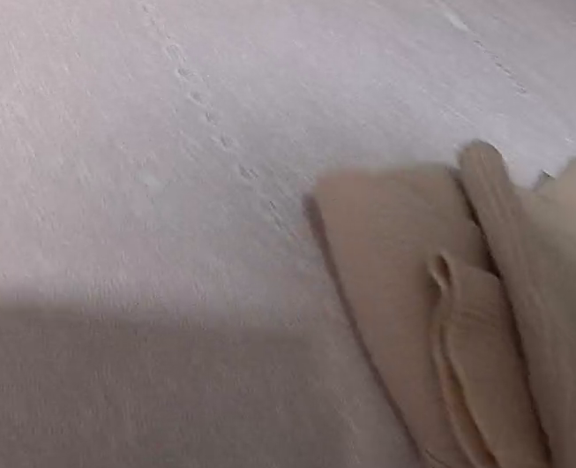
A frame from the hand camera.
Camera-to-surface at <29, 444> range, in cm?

11.4

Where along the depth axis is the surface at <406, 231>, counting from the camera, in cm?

19.5

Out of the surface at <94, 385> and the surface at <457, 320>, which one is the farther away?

surface at <457, 320>

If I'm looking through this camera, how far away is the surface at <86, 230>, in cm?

16.1

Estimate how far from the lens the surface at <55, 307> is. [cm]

14.1

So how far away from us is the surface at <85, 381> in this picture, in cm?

13.1

